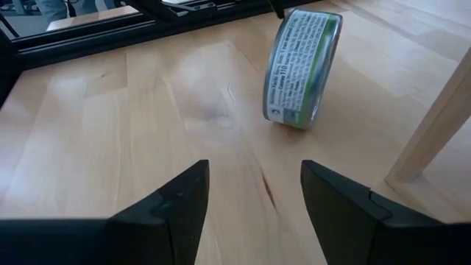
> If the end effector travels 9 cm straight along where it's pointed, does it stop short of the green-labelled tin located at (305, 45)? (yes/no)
No
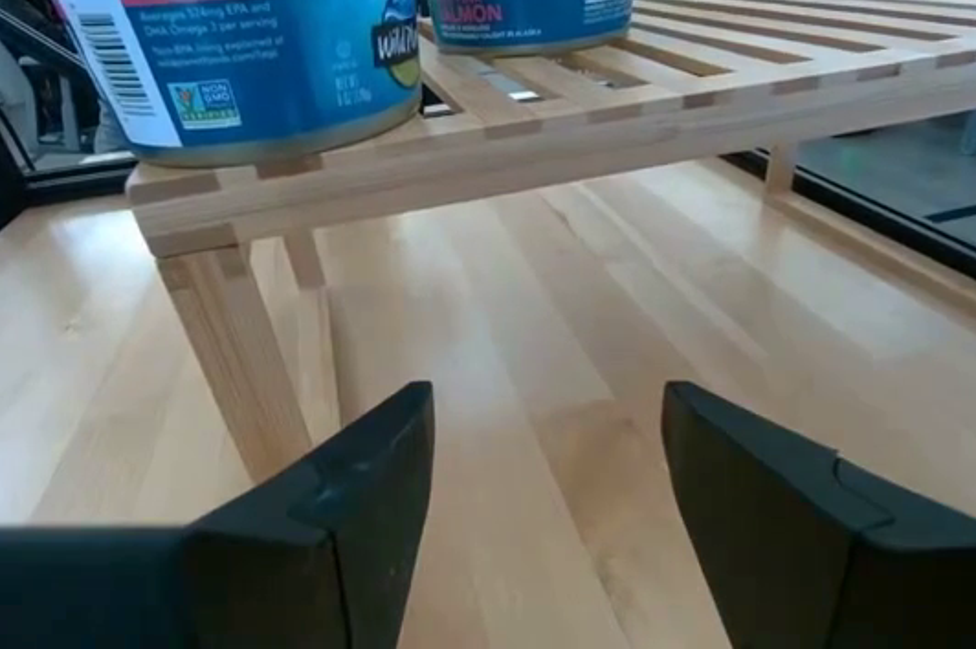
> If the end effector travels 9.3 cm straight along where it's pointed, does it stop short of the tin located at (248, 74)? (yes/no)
No
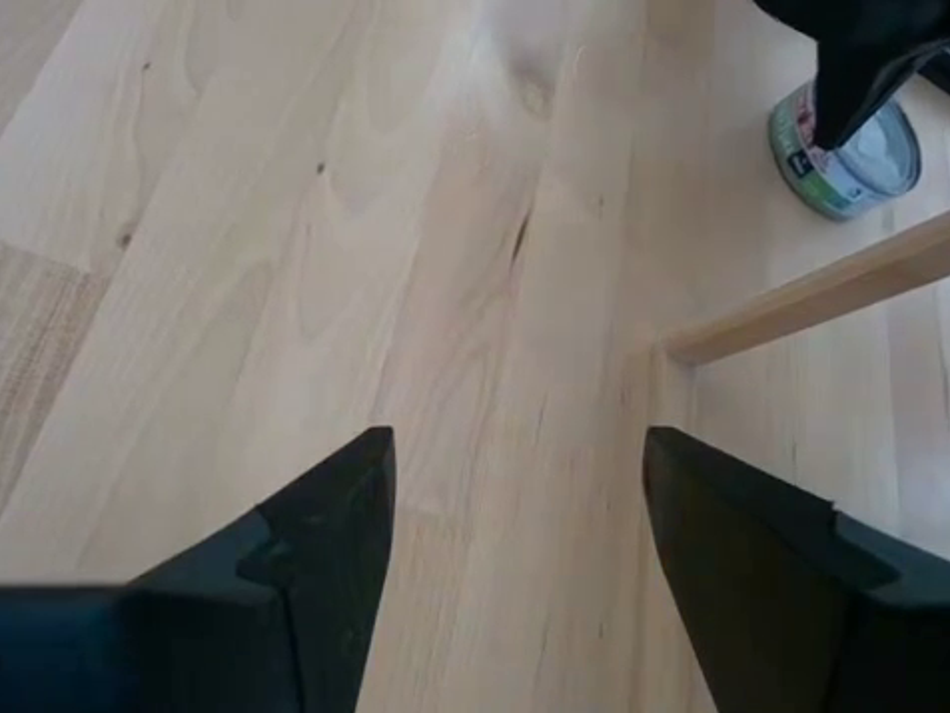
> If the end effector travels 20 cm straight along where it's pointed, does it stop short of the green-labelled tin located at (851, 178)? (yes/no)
Yes
